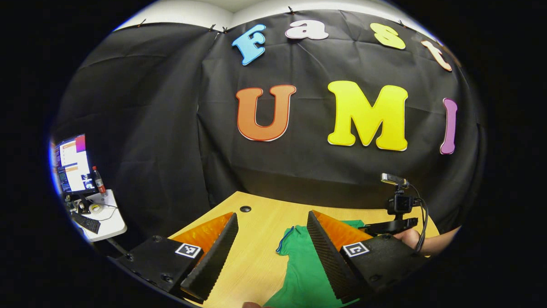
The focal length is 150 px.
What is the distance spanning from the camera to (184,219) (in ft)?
2.358

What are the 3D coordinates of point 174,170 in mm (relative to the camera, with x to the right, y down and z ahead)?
(-558, 106, 688)

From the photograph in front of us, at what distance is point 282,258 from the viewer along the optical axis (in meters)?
0.322

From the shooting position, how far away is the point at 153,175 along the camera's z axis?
579 mm

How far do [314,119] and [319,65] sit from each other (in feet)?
0.948

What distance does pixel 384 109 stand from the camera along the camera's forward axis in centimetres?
43.1

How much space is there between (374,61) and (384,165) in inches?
20.54

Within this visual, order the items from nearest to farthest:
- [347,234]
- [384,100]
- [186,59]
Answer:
[347,234] → [384,100] → [186,59]

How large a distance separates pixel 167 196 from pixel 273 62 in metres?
1.001

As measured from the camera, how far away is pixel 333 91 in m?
0.504

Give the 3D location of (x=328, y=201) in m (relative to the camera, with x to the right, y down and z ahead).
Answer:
(0.251, 0.245, 0.602)

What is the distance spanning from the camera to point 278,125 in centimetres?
63.3

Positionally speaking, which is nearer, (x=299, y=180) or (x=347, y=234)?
(x=347, y=234)

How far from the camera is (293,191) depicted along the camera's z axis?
655 mm

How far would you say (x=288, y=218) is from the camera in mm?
534

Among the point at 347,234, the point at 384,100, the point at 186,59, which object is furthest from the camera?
the point at 186,59

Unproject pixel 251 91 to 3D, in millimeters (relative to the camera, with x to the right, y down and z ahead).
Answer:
(-112, -354, 660)

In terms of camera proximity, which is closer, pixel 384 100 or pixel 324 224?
pixel 324 224

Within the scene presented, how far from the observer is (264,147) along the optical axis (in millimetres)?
665

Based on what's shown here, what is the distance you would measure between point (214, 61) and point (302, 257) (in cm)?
118.1

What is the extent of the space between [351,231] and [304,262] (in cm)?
34.6

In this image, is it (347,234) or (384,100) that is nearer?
(347,234)

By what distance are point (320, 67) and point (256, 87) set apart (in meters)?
0.332
